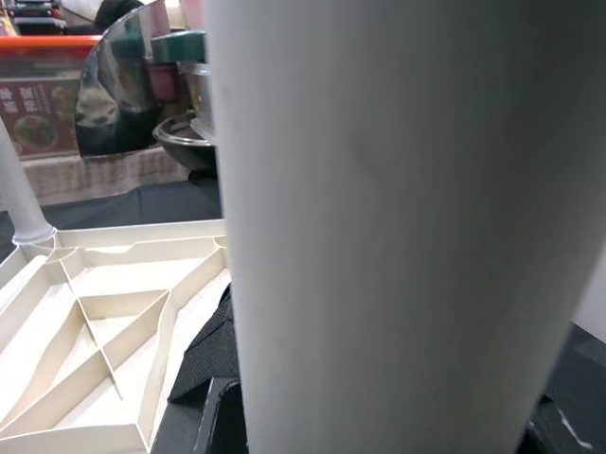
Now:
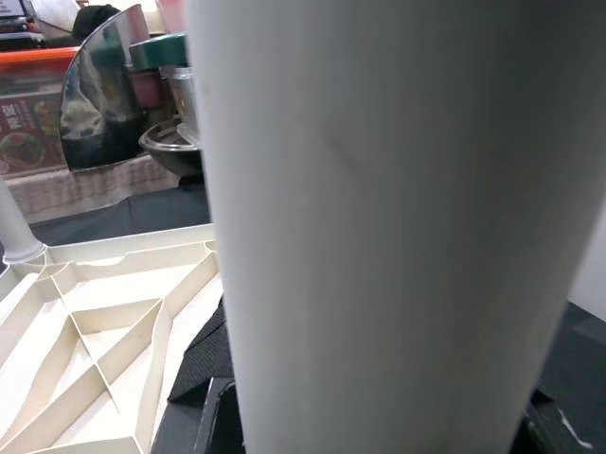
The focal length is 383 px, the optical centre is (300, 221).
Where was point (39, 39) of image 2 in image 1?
[62, 25]
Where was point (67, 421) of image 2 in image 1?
[70, 403]
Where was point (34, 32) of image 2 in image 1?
[58, 18]
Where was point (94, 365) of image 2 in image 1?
[99, 351]
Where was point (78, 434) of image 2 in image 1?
[79, 418]
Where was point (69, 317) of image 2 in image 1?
[76, 302]
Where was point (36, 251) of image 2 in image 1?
[46, 233]
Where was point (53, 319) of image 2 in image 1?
[59, 302]
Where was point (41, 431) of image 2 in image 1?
[44, 412]
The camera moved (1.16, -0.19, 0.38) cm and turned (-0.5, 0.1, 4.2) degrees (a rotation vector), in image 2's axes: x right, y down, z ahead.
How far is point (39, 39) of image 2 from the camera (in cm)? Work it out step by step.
In image 1: (62, 25)
Lens distortion: small
Corrected for the turn = (62, 25) rotated by (0.5, -0.1, -4.2) degrees = (46, 39)
Shift in x = 46 - 39 = 7 px, too small to triangulate
Depth by eye ≈ 85.9 cm
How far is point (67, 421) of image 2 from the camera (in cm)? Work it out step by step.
In image 1: (70, 403)
Lens distortion: small
Corrected for the turn = (70, 403) rotated by (0.5, -0.1, -4.2) degrees = (84, 415)
Shift in x = 84 - 67 = 17 px
Pixels from centre = 84 - 300 = -216 px
Depth = (focal length × move right - pixels from centre × move ahead) / shift = (383 × 1.16 - (-216) × 0.38) / 17 = (444.28 - (-82.08)) / 17 = 526.36 / 17 = 31.0 cm
